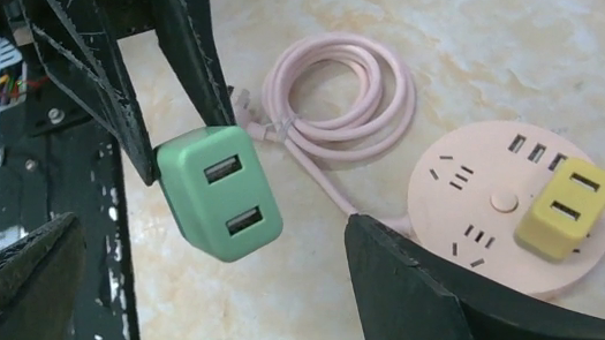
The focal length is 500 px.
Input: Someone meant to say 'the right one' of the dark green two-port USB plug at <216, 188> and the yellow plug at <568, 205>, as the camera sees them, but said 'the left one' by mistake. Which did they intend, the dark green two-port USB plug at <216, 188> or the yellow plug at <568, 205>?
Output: The yellow plug
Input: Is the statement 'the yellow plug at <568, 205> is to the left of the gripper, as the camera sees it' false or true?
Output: False
